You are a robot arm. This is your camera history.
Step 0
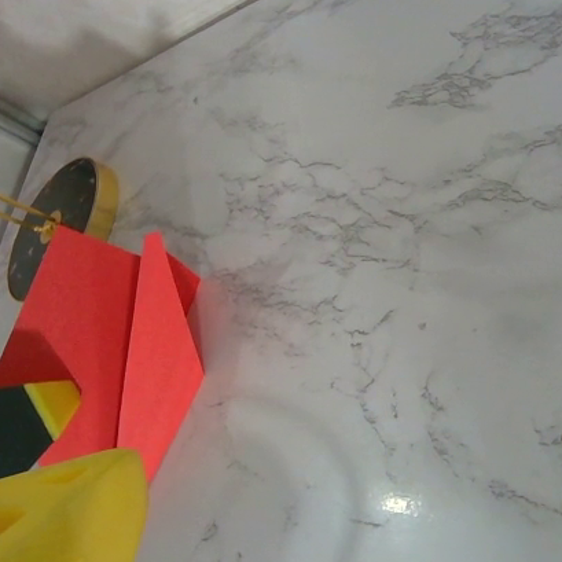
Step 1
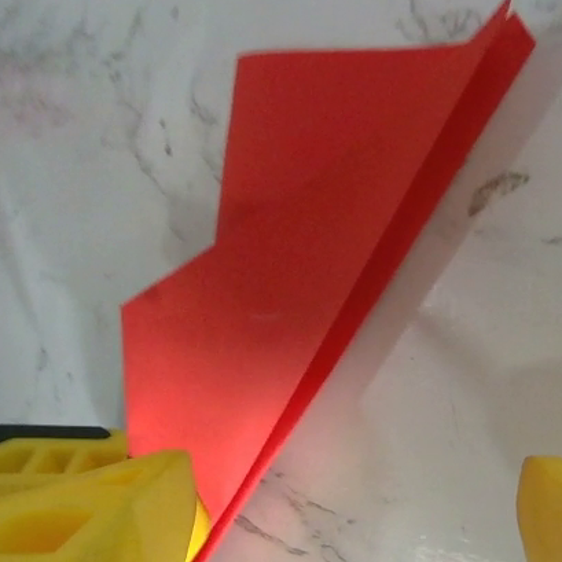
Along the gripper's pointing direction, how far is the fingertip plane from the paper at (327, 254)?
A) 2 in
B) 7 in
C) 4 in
A
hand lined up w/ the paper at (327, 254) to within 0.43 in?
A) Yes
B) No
B
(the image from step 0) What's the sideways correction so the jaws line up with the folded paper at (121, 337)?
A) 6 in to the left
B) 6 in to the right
A
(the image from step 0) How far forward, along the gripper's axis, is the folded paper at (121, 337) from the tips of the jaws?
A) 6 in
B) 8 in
B
